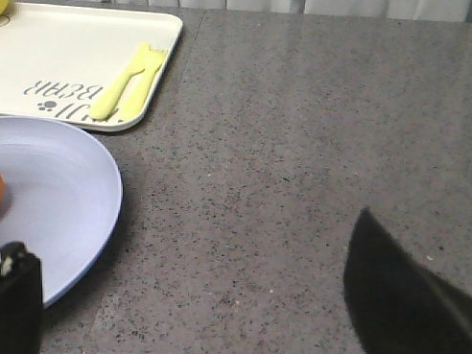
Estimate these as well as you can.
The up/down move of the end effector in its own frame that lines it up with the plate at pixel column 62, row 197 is 111 millimeters down.
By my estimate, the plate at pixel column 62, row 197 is 397 millimeters from the camera.
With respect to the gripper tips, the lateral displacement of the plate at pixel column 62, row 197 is 103 millimeters left.
